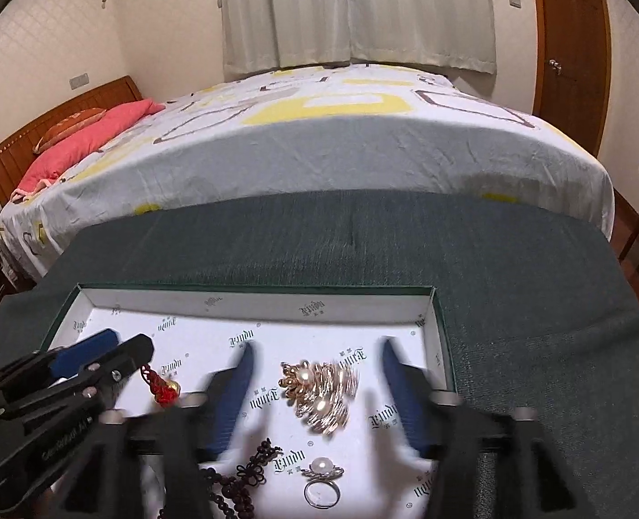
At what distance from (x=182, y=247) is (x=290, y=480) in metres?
0.28

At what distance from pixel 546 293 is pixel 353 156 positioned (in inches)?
10.68

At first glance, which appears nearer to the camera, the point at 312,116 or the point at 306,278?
the point at 306,278

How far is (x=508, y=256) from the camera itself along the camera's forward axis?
22.4 cm

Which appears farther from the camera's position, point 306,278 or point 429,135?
point 429,135

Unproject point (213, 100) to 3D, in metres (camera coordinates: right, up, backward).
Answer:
(-0.378, 0.583, -0.829)

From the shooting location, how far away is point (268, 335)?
0.595 ft

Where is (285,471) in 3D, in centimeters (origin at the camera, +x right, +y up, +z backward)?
(-1.8, -11.3, -11.5)

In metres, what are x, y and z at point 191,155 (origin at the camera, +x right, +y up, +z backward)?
(-0.197, 0.163, -0.372)

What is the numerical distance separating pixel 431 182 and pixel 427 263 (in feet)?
0.51

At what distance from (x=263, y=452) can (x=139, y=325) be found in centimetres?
15.6

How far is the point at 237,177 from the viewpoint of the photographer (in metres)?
0.37

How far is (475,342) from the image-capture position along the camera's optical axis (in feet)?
0.53

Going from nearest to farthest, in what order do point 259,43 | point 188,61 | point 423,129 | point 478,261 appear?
point 478,261 < point 423,129 < point 259,43 < point 188,61

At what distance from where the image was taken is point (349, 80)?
0.69m

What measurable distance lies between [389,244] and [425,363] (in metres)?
0.13

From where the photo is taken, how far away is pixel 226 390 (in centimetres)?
7.1

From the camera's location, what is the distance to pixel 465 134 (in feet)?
0.96

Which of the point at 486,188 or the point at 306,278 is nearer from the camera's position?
the point at 306,278

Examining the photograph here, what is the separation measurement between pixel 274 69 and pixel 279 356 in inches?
68.88

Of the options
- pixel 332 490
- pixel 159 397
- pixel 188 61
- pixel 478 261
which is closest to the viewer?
pixel 332 490

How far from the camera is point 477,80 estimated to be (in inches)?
48.97

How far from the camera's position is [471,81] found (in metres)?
1.26
